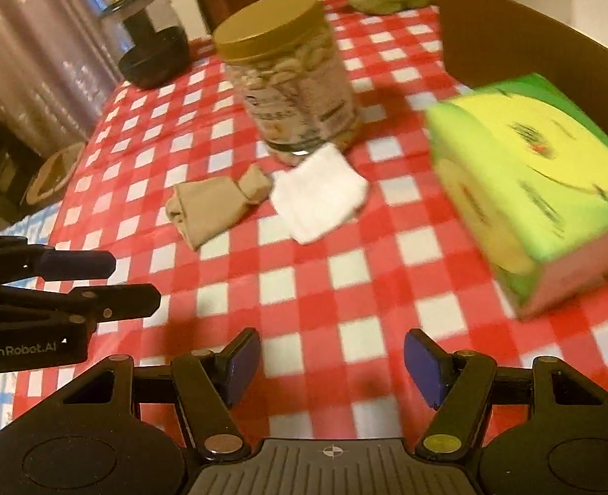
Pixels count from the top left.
Q: Which is nearer to us in this shot, the surface at column 169, row 339 or the surface at column 494, row 319?
A: the surface at column 494, row 319
Q: Which is nearer to us in this shot, the surface at column 373, row 419 or the surface at column 63, row 370?
A: the surface at column 373, row 419
Q: Which is nearer to us in this shot, the surface at column 300, row 109 or the surface at column 432, row 100?
A: the surface at column 300, row 109
Q: What's the depth of the surface at column 176, row 247 in this frame? (Unit: cm)
A: ~32.8 cm
Q: distance the surface at column 300, row 109 and the surface at column 63, row 370
(Unit: cm)
A: ~32.1 cm
Q: I'm wondering how far the surface at column 373, row 419 is from the surface at column 169, row 339. (Unit: cm)
A: ~16.8 cm
